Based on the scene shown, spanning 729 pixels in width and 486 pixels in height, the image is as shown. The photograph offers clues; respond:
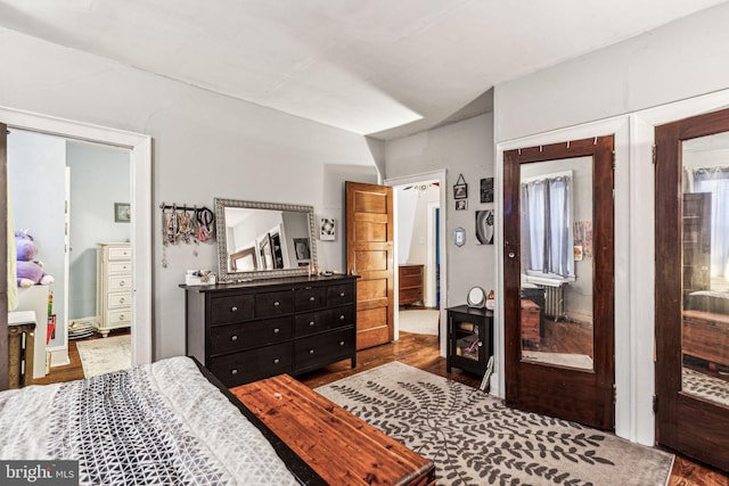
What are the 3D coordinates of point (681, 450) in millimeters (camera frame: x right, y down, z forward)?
(1920, 1255, 2129)

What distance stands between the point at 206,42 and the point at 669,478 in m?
3.91

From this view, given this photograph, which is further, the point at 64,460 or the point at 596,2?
the point at 596,2

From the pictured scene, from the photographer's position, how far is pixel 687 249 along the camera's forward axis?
2148mm

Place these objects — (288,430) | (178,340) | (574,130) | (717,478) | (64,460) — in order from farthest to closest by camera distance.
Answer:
(178,340)
(574,130)
(717,478)
(288,430)
(64,460)

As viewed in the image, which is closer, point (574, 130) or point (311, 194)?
point (574, 130)

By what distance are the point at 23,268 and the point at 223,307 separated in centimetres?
236

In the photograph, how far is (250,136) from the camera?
11.5ft

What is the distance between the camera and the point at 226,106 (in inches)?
132

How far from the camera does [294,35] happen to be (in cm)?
238

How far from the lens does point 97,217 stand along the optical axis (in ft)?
16.8

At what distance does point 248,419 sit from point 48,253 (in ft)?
13.4

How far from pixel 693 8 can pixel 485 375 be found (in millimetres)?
2898

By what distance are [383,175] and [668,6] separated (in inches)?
126

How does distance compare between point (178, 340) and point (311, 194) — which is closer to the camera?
point (178, 340)

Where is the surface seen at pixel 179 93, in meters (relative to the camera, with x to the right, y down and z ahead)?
(-1.61, -1.30, 3.06)

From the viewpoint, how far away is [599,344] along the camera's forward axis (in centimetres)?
246

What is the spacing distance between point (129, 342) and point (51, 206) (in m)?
1.87

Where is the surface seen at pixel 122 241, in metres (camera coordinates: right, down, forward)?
(-3.65, -0.02, 5.30)

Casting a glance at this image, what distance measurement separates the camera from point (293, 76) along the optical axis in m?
2.98

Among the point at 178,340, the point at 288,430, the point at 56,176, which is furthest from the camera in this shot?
the point at 56,176

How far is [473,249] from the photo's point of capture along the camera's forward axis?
3865 millimetres

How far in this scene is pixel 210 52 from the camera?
259 centimetres
